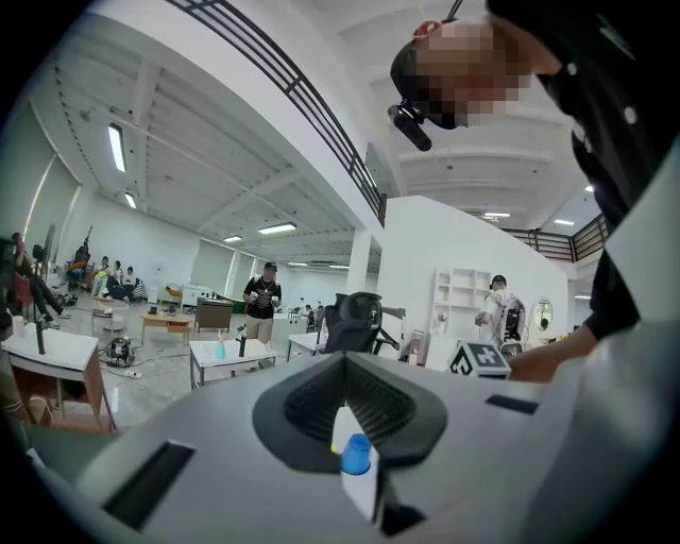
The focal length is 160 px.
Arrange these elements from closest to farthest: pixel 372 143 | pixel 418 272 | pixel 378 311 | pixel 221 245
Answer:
pixel 378 311 → pixel 418 272 → pixel 372 143 → pixel 221 245

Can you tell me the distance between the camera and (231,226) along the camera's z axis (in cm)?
396.8

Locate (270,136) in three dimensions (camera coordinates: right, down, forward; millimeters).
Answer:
(-600, -1183, 1076)

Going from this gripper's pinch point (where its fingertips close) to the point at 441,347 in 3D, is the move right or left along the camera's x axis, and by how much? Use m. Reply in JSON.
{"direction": "right", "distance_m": 1.479}

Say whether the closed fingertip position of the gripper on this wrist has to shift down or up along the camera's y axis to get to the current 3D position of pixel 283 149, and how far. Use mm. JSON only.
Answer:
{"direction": "up", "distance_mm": 1196}

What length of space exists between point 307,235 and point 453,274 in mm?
3290

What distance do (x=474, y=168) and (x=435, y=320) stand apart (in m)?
5.563

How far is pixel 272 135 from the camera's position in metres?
1.065

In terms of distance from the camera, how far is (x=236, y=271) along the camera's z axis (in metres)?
5.196

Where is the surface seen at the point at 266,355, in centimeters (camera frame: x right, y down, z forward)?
(-67.2, 76.0, 129.7)

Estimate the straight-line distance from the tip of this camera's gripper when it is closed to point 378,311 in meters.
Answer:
0.773

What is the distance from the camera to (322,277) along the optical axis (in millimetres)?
6079

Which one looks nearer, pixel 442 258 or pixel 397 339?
pixel 397 339

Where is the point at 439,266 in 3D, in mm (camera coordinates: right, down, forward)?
(1845, -120, 2684)

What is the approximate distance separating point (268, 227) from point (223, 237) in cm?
281.4

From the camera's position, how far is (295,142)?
3.947 ft

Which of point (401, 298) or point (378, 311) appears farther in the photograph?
point (401, 298)

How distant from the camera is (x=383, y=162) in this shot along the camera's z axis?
3776 mm

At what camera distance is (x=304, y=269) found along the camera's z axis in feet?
21.270

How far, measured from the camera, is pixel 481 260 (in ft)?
7.601

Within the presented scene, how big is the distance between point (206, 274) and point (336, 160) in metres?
5.564

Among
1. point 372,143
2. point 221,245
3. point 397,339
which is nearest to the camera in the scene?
point 397,339

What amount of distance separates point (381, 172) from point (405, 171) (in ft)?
3.029

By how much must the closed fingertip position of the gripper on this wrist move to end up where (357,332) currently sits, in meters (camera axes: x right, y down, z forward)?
(0.089, 0.268, 0.721)

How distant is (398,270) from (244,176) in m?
3.160

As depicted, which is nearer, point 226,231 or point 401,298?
point 401,298

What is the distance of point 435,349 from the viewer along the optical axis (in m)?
2.017
